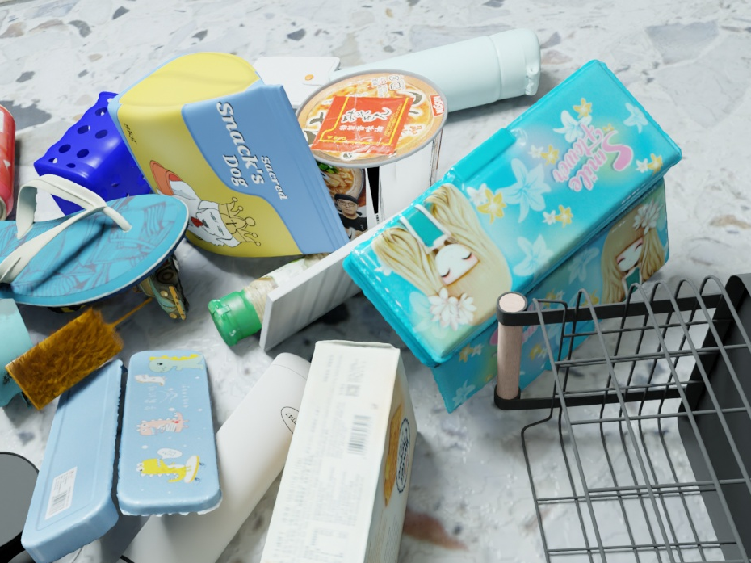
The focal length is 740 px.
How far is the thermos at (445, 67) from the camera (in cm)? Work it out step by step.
Edge pixels: (332, 79), (535, 35)
Actual size across the line of sight ~ 20.9 cm
Size in pixels = sqrt((535 - 332)**2 + (79 - 35)**2) = 208 px
Distance from the camera = focal length * actual size / size in pixels = 740 * 20.9 / 208 = 74.4 cm
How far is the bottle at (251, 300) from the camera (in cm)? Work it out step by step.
Edge pixels: (208, 311), (325, 255)
Actual size across the line of sight ~ 10.9 cm
Size in pixels = sqrt((325 - 208)**2 + (311 - 255)**2) = 130 px
Distance from the camera = focal length * actual size / size in pixels = 740 * 10.9 / 130 = 62.0 cm
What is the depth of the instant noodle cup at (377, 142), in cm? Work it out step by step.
Edge pixels: (346, 75), (404, 207)
Actual size across the line of sight ~ 12.3 cm
Size in pixels = sqrt((404 - 346)**2 + (207 - 75)**2) = 144 px
Distance from the camera = focal length * actual size / size in pixels = 740 * 12.3 / 144 = 63.2 cm
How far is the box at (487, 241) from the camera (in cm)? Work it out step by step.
Edge pixels: (399, 337), (667, 134)
Actual size across the line of sight ~ 22.8 cm
Size in pixels = sqrt((667 - 399)**2 + (337 - 134)**2) = 336 px
Distance from the camera = focal length * actual size / size in pixels = 740 * 22.8 / 336 = 50.2 cm
